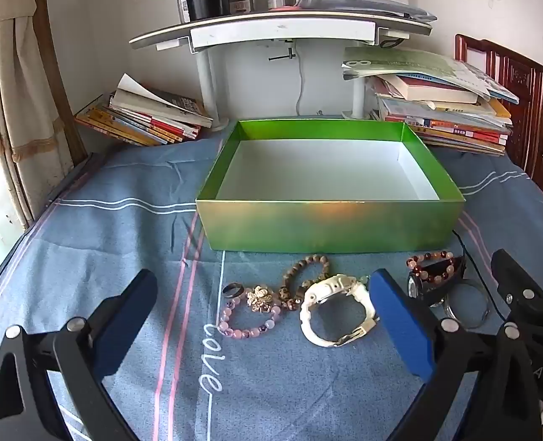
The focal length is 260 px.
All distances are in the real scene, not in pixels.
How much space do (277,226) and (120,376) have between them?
0.210 metres

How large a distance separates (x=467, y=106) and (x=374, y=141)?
0.683 ft

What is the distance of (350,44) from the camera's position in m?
0.460

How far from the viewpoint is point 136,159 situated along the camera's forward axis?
0.469 m

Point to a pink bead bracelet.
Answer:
(250,321)

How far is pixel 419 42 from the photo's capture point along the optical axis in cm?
46.6

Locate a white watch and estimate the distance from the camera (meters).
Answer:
(336,311), 0.223 meters

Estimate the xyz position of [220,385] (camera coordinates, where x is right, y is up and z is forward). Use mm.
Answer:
(-40, -135, 176)

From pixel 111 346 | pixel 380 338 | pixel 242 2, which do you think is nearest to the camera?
pixel 111 346

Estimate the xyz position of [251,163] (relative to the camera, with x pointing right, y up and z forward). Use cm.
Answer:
(-3.2, 9.3, 41.5)

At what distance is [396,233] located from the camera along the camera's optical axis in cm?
24.4

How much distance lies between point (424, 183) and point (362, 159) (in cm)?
12.6

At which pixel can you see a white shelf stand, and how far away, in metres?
(283,29), 0.257 metres

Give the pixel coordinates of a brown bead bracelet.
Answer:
[306,271]

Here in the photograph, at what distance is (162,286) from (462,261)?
315 mm

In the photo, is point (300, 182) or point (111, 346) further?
point (300, 182)

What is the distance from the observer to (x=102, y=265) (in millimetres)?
273

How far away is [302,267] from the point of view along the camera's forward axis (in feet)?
0.861

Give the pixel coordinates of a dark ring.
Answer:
[234, 290]

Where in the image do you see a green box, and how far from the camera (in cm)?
(329, 231), 24.9 cm

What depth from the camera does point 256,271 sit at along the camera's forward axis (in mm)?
264

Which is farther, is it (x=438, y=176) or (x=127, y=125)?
(x=127, y=125)

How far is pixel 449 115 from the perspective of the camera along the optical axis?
35.6 centimetres
